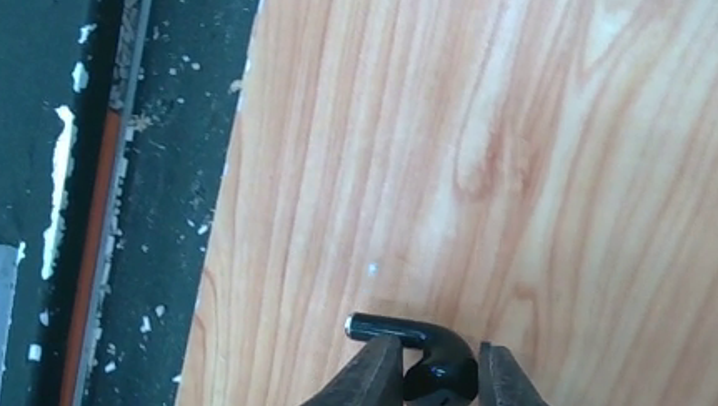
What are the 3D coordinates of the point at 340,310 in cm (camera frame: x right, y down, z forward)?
(-0.4, 2.5, 16.6)

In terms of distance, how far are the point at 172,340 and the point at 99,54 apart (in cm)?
7.6

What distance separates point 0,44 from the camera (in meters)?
0.18

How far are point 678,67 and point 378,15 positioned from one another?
63mm

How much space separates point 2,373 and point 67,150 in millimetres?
62

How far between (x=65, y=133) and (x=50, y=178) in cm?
1.2

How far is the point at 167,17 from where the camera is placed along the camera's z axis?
19.3 cm

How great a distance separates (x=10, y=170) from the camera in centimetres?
18.9

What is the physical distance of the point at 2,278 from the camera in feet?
0.63

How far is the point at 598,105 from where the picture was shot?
0.473 ft

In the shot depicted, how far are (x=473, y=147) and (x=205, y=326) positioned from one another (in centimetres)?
7.7

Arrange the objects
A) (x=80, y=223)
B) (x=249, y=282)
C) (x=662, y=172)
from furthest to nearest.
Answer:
(x=80, y=223) > (x=249, y=282) > (x=662, y=172)

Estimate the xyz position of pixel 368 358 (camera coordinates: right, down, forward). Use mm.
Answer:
(2, 28, 127)

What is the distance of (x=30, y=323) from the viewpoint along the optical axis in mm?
193

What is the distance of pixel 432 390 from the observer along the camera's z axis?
5.78 inches

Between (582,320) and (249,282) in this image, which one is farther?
(249,282)

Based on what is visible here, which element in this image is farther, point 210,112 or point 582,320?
point 210,112

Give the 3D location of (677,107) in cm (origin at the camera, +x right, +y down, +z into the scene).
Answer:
(6.4, -2.0, 13.9)

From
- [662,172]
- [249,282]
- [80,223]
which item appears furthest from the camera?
[80,223]

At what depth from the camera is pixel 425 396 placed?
0.15 meters

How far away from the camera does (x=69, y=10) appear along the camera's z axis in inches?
7.07

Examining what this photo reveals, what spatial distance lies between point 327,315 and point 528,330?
47 millimetres

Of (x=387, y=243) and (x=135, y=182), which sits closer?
(x=387, y=243)
